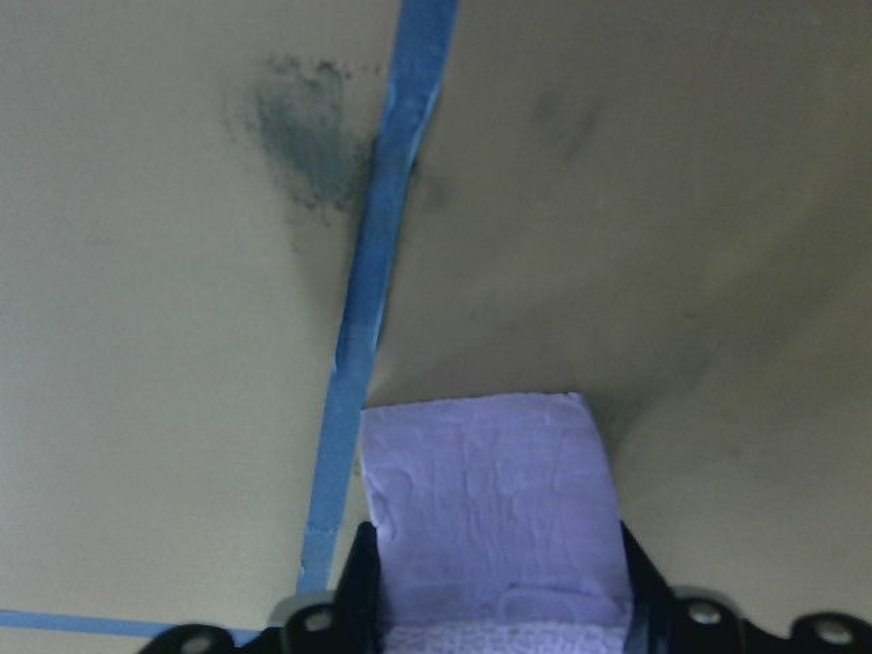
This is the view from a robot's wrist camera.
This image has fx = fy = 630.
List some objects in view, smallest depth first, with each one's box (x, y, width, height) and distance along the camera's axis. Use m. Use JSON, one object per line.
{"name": "blue tape", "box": [297, 0, 161, 594], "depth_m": 0.116}
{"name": "blue tape", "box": [0, 610, 260, 34], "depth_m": 0.215}

